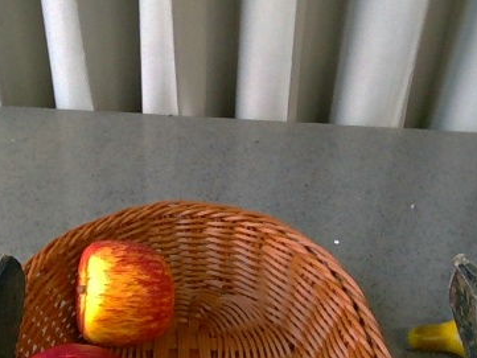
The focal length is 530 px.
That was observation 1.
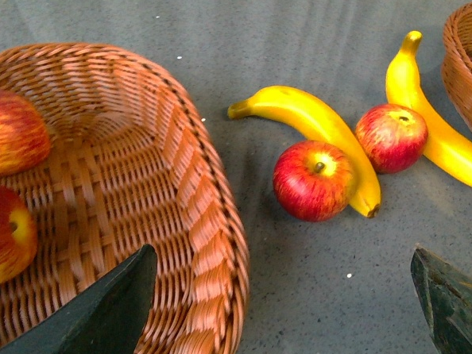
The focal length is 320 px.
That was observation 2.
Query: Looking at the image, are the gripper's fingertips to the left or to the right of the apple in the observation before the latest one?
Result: right
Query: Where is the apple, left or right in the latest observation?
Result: right
